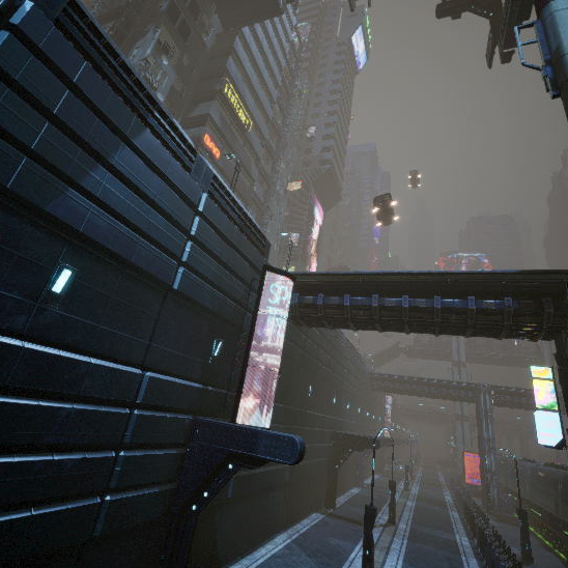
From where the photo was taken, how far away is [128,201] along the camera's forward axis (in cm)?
837

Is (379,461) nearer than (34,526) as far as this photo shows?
No

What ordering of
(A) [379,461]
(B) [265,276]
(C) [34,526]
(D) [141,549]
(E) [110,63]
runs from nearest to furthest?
1. (C) [34,526]
2. (E) [110,63]
3. (D) [141,549]
4. (B) [265,276]
5. (A) [379,461]

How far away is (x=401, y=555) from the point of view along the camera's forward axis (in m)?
17.4

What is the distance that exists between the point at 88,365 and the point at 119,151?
5080mm

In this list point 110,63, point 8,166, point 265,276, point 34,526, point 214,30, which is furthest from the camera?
point 214,30

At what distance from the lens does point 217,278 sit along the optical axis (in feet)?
39.2

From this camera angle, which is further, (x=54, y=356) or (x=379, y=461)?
(x=379, y=461)

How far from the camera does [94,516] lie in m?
7.85

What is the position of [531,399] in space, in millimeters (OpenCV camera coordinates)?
(26675, 12357, 35811)

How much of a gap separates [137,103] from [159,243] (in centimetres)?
393

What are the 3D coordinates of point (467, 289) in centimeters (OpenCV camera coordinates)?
(791, 22, 1407)

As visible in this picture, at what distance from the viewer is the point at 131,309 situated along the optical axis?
8825 mm

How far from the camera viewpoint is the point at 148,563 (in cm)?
965

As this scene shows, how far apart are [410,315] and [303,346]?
24.1 feet

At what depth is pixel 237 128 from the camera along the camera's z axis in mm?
31785

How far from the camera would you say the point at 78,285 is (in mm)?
7500

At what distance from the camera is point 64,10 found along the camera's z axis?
7.29m

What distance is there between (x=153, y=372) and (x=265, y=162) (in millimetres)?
38417

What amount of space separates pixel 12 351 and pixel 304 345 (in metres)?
15.9

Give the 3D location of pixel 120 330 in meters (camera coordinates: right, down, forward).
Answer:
(-4.10, 1.14, 8.56)

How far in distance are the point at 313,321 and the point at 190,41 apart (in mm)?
25770

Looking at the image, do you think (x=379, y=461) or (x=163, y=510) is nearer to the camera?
(x=163, y=510)
